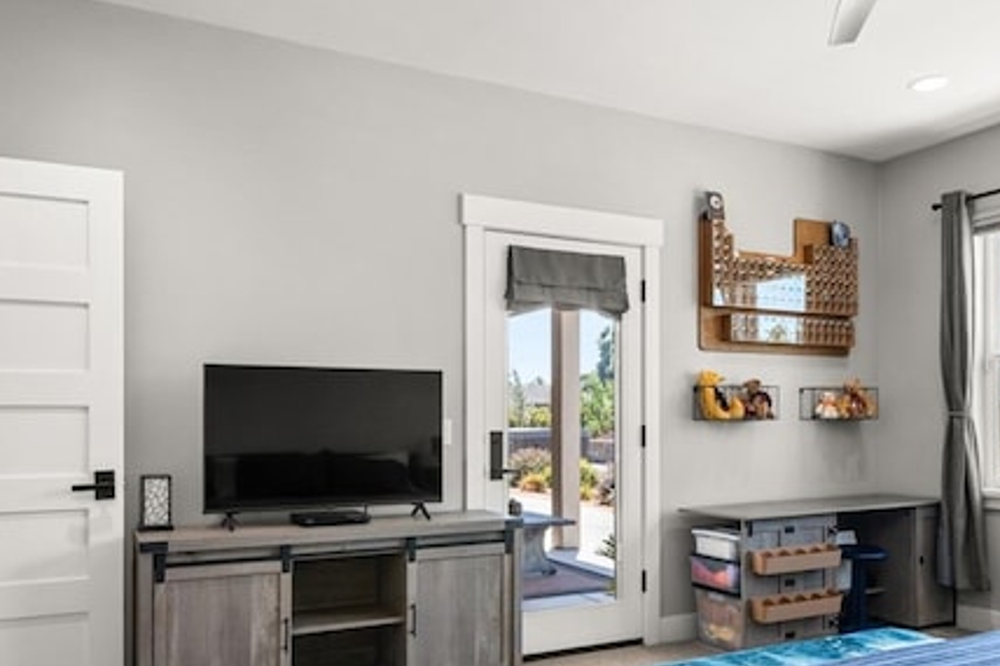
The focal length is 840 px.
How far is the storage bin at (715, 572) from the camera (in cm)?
421.1
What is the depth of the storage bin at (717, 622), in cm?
421.1
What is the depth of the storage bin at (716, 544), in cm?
419.5
